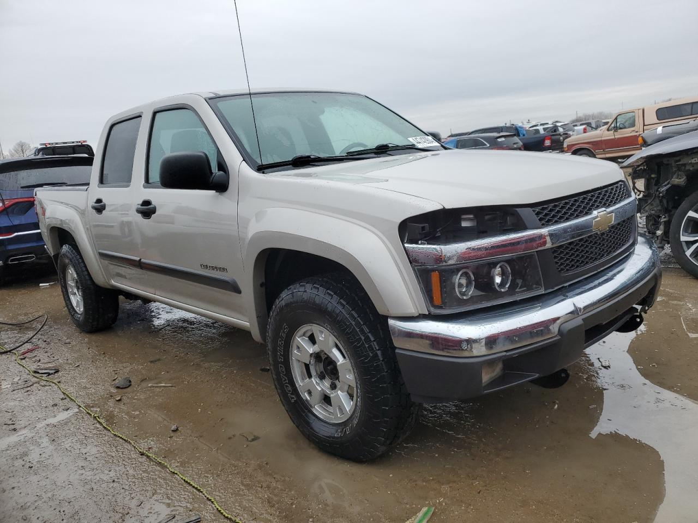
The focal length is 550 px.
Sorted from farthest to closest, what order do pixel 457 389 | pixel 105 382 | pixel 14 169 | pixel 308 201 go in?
pixel 14 169 → pixel 105 382 → pixel 308 201 → pixel 457 389

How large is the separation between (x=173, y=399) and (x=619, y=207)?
110 inches

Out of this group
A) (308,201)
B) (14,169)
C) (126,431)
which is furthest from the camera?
(14,169)

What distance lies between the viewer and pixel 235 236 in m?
2.88

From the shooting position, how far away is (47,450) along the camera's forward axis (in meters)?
2.99

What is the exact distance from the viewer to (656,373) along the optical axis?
322 cm

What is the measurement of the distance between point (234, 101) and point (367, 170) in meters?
1.09

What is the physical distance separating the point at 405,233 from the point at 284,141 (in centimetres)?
131

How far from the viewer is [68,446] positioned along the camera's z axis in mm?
3008

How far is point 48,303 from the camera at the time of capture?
6.45 m

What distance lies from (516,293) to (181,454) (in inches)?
73.0

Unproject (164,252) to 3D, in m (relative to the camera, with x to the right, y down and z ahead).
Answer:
(-1.17, -0.06, 3.49)

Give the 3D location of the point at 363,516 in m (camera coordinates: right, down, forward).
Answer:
(0.06, 1.03, 2.22)

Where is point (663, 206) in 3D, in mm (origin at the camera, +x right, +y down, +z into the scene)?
(2988, -525, 5227)

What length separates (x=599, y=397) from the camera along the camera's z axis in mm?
2994

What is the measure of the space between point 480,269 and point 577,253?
52cm

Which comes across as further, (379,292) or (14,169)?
(14,169)

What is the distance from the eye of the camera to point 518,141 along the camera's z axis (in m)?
16.6

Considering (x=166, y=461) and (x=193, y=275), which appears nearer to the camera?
(x=166, y=461)

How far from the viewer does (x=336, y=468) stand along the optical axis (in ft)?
8.37

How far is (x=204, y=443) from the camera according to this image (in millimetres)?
2904

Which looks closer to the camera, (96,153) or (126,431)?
(126,431)

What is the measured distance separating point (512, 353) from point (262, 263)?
134 cm
